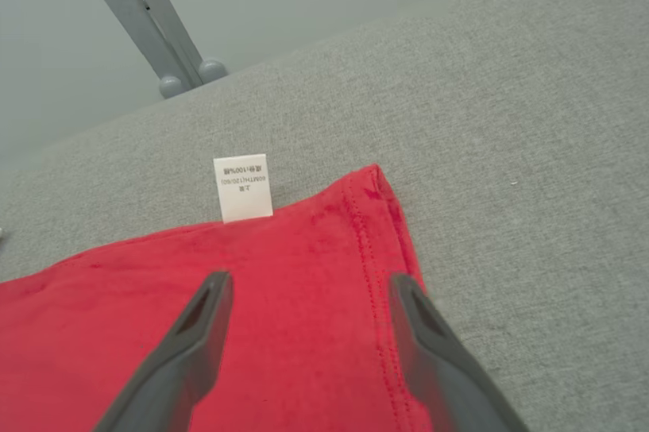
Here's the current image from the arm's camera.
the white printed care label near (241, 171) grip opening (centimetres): 2.5
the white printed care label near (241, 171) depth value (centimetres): 19.1
